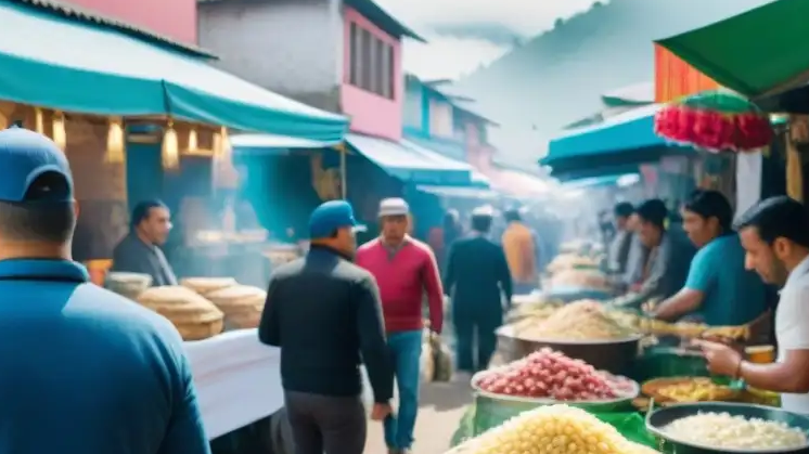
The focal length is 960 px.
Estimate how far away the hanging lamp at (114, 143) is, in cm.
817.2
